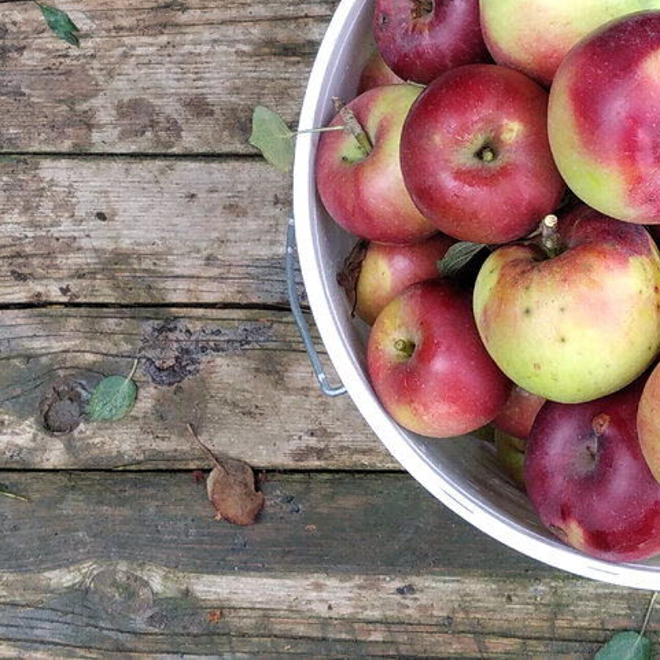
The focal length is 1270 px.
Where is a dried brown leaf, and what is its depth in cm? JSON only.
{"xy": [232, 487], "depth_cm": 57.0}
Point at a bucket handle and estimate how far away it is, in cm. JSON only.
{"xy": [301, 316], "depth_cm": 52.4}
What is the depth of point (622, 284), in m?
0.415
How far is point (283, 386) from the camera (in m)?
0.573
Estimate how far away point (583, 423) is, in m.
0.441
